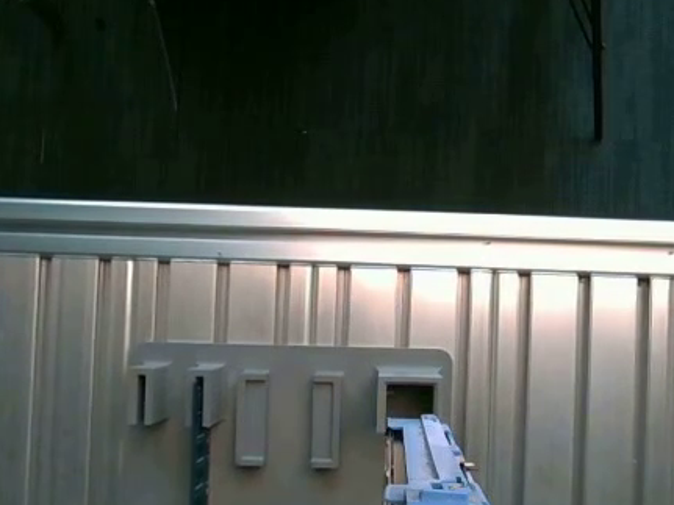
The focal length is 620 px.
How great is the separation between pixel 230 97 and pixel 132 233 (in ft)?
2.974

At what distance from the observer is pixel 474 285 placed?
1.313 feet

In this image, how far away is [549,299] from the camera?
0.395 metres

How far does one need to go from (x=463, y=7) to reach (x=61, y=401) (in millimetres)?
1105

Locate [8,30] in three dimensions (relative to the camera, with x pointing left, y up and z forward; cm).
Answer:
(66.1, 44.7, 134.3)

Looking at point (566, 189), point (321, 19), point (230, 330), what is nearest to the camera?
point (230, 330)

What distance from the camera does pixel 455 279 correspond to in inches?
15.81

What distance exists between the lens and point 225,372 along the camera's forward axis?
0.395 m

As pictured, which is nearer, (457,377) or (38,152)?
(457,377)

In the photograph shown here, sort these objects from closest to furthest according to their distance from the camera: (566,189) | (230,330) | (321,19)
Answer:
(230,330)
(566,189)
(321,19)

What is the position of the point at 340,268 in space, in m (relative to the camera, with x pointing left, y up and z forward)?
(-0.003, -0.011, 0.409)

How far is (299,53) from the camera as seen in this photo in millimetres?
1272

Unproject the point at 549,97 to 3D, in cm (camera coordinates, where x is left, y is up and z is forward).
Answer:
(-42.0, 30.5, 120.8)

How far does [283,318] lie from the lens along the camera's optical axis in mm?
407

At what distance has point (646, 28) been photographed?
1205 mm

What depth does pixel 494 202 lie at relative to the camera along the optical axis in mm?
1195

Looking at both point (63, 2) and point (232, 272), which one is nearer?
point (232, 272)

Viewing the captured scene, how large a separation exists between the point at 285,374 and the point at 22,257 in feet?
0.630

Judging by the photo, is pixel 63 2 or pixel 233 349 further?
pixel 63 2

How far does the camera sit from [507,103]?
1.215 meters

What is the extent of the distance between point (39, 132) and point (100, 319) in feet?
3.402

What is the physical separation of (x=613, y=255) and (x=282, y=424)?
9.52 inches

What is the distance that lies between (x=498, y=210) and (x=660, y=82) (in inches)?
16.33
